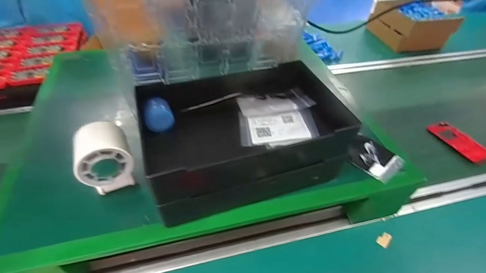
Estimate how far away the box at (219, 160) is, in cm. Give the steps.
Edge pixels: (143, 158), (360, 123)
True size ≈ 32.7 cm
Size in pixels = √((360 - 143)² + (158 - 123)²) = 220 px
Focal length ≈ 270 px
Depth = focal length · true size / size in pixels = 270 · 32.7 / 220 = 40.1 cm
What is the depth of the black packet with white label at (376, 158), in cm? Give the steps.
Edge pixels: (351, 143), (398, 172)
True size ≈ 8.9 cm
Size in pixels = √((398 - 351)² + (172 - 143)²) = 55 px
Depth = focal length · true size / size in pixels = 270 · 8.9 / 55 = 43.7 cm
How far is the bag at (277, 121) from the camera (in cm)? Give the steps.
Edge pixels: (238, 117), (312, 117)
True size ≈ 10.8 cm
Size in pixels = 312 - 238 = 74 px
Depth = focal length · true size / size in pixels = 270 · 10.8 / 74 = 39.4 cm
